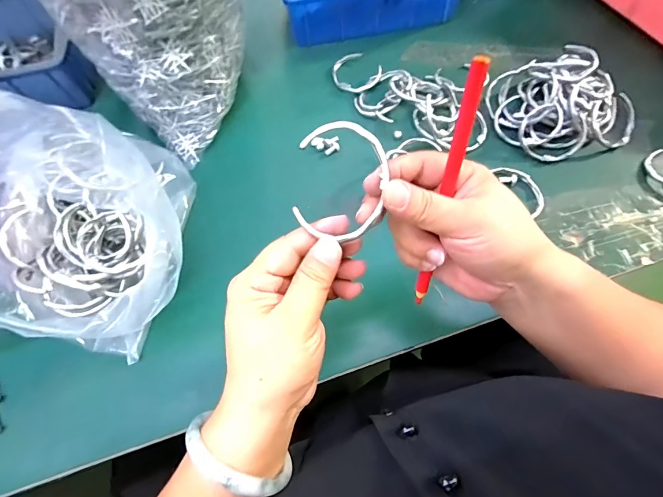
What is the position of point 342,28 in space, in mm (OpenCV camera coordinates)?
(15, -294, 479)

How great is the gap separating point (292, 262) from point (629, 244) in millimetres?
354

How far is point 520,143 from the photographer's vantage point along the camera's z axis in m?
0.399

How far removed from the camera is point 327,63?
0.479 m

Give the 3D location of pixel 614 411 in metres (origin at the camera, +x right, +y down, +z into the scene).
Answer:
(0.150, 0.086, 0.190)

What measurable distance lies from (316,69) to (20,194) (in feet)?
1.175

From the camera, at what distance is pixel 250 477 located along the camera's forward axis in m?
0.193

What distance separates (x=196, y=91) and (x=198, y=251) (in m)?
0.181

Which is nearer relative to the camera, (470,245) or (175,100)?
(470,245)

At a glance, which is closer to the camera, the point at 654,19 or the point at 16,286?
the point at 16,286

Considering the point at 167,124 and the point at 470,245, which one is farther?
the point at 167,124

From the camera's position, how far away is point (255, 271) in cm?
20.8

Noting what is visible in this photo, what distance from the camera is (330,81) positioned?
0.471m

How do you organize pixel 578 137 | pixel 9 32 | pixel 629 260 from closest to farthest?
pixel 629 260 → pixel 578 137 → pixel 9 32

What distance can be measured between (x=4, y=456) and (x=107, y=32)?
1.289ft

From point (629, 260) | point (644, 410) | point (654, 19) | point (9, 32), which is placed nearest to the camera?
point (644, 410)

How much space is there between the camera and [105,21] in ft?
1.076

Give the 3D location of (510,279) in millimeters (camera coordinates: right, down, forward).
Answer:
(107, 19, 213)

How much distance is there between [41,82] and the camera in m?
0.431

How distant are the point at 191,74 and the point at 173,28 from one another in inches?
2.06

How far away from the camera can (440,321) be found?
38.7 centimetres

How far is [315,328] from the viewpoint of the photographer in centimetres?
20.0

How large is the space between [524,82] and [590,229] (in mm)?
191
